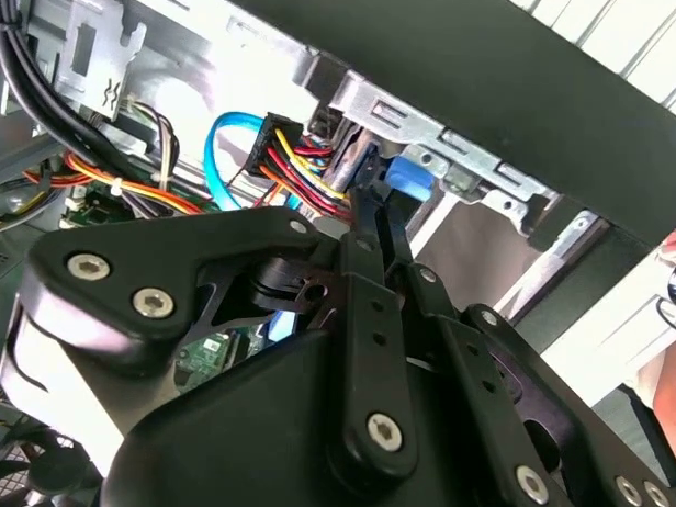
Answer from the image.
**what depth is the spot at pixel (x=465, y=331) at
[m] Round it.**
Somewhere near 0.10 m.

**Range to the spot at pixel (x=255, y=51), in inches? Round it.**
Somewhere near 5 in.

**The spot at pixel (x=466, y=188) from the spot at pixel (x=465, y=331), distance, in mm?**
About 72 mm.

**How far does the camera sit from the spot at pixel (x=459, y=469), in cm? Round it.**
Somewhere near 7 cm.

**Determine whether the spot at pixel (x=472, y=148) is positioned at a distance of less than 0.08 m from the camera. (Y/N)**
N

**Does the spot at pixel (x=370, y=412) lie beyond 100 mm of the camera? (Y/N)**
N

